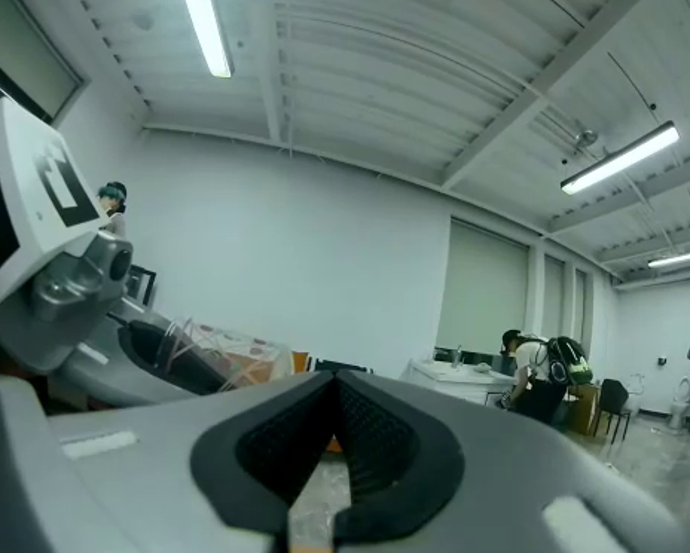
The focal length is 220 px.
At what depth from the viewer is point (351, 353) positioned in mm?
2102

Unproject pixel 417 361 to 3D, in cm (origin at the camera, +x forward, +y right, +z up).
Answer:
(211.6, 71.0, -84.6)

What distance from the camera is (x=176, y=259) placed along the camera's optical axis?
1.94 m

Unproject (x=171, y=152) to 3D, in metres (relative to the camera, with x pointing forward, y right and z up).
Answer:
(2.043, -2.073, 1.466)

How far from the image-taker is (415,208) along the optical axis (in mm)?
2412

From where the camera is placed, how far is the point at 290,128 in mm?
2002

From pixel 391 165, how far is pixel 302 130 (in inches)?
40.55

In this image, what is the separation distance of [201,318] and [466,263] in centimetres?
297.0

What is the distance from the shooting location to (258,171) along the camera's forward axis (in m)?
2.18

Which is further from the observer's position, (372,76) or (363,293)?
(363,293)

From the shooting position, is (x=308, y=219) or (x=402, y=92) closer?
(x=402, y=92)

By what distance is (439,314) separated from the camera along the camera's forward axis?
7.521ft

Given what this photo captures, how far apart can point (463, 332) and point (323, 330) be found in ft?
5.36

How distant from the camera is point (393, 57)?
1.15 meters

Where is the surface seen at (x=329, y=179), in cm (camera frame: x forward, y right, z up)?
(229.2, -16.5, 105.2)

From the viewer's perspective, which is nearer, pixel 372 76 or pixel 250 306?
pixel 372 76

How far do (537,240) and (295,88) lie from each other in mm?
3646

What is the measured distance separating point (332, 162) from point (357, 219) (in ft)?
2.38

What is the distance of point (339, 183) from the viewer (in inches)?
90.71

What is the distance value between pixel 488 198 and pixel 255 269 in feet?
9.05

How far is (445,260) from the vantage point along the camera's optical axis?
2.39 m
